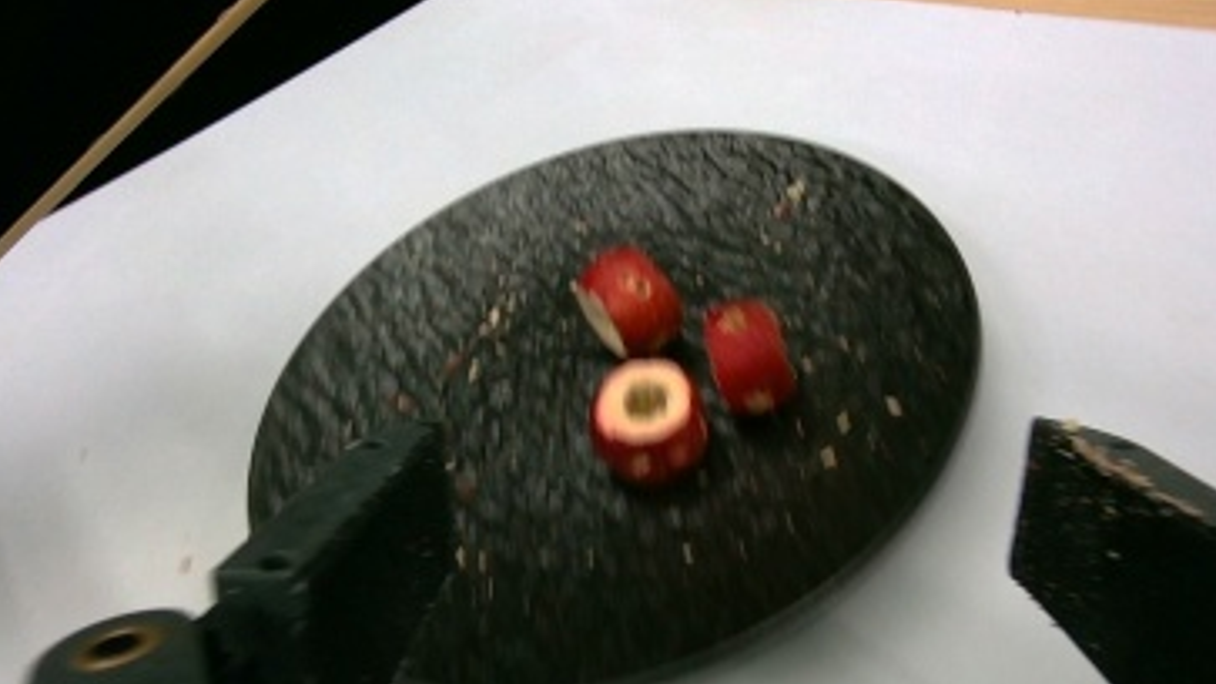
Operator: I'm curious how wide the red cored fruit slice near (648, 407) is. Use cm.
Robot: Roughly 2.8 cm.
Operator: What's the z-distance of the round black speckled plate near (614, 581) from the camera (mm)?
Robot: The camera is 167 mm from the round black speckled plate near (614, 581).
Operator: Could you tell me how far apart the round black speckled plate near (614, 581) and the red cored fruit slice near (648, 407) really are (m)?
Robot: I get 0.043 m.
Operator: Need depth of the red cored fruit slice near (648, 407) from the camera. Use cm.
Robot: About 18.2 cm from the camera.
